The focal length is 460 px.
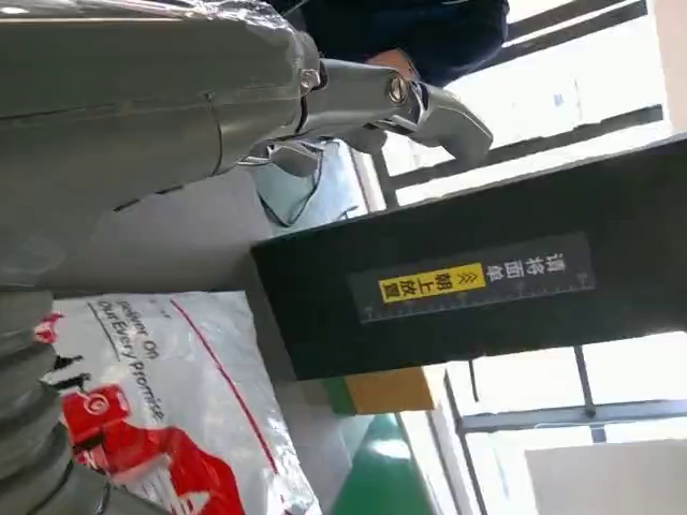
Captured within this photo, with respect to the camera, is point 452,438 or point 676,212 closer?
point 676,212

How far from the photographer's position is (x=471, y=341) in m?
0.41

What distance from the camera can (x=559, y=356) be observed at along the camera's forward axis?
300.3cm

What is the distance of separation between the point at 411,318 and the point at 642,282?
0.635ft

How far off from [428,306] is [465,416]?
3433 mm

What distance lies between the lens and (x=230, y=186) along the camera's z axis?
18.65 inches

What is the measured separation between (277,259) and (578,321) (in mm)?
284

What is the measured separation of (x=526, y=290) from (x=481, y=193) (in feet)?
0.30

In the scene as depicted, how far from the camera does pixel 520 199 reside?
1.180ft

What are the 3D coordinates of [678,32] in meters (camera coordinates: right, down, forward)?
(1.354, -0.910, 1.745)

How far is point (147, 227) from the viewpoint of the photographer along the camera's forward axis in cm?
35.7

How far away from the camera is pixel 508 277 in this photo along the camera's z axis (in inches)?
14.98

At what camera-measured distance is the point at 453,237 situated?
390mm

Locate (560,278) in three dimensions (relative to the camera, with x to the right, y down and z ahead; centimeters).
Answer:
(17.8, 1.7, 36.3)

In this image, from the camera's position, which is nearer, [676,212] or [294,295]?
[676,212]

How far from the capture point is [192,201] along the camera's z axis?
414 mm

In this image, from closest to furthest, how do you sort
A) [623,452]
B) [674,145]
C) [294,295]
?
[674,145], [294,295], [623,452]

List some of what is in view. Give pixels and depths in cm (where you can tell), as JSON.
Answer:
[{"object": "parcel", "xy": [166, 412]}, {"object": "black scanner column", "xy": [515, 283], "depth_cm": 37.9}]
